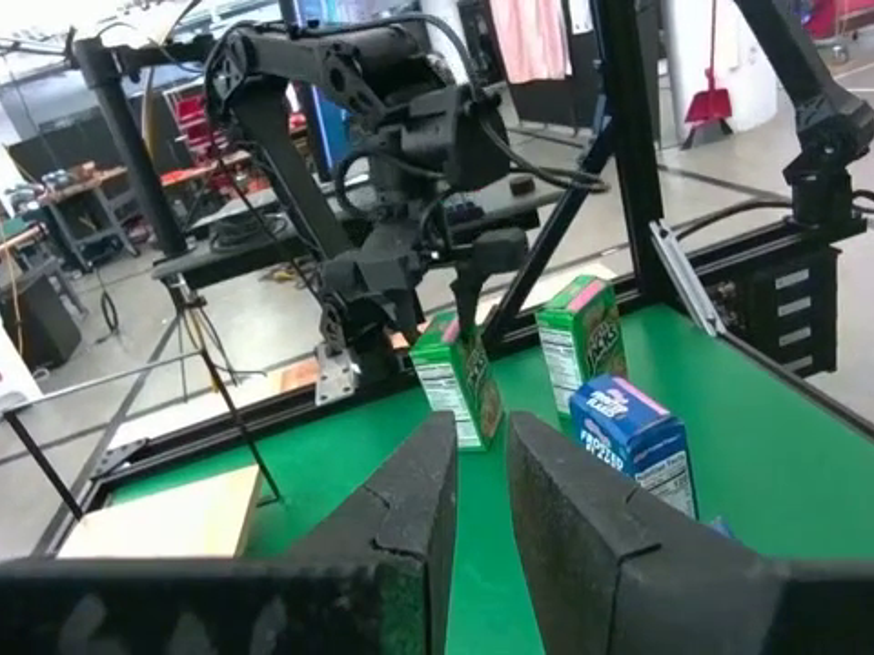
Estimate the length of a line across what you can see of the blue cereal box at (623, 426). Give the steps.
True span ≈ 8.3 cm
Edges: (575, 395), (689, 470)
Span in the image = sqrt((689 - 575)^2 + (470 - 395)^2) = 136 px
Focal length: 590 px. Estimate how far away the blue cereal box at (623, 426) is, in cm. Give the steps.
Distance = focal length * true span / span in the image = 590 * 8.3 / 136 = 36.0 cm
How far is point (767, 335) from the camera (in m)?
0.776
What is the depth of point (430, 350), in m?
0.532
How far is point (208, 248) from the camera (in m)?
1.143
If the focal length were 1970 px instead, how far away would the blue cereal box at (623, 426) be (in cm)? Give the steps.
Distance = focal length * true span / span in the image = 1970 * 8.3 / 136 = 120.2 cm
